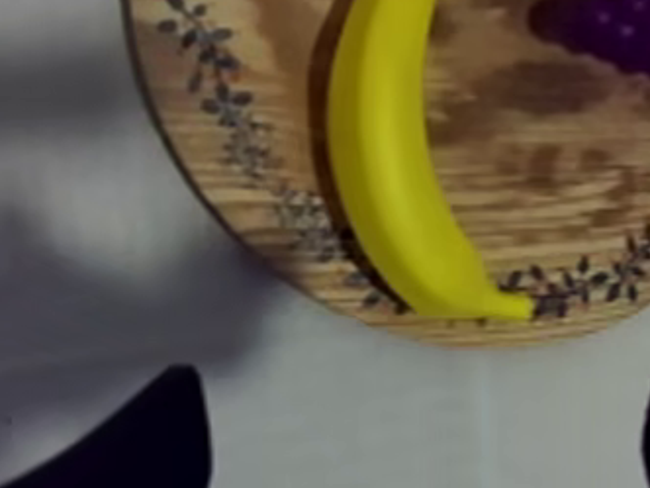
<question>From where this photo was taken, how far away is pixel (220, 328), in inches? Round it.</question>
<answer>~12 inches.</answer>
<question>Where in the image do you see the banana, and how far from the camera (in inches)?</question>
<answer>(398, 132), 11 inches</answer>
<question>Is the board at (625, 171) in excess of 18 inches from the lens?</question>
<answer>No.</answer>
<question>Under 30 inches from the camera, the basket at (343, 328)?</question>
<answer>The camera can't see the basket from here.</answer>
